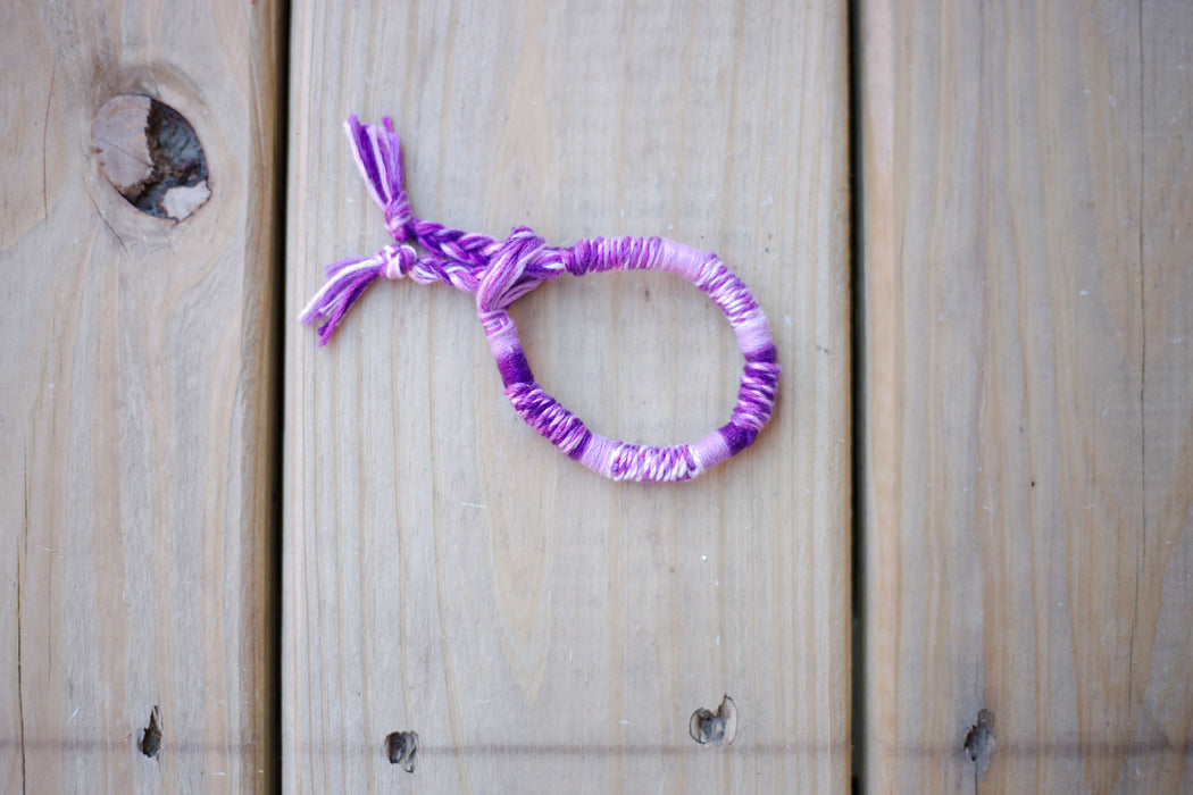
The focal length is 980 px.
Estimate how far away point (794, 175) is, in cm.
24.9
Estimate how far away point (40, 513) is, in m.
0.249
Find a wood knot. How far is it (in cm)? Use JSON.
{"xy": [150, 157], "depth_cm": 25.0}
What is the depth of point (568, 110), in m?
0.249
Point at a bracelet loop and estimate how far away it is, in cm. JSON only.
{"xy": [518, 281], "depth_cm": 24.1}
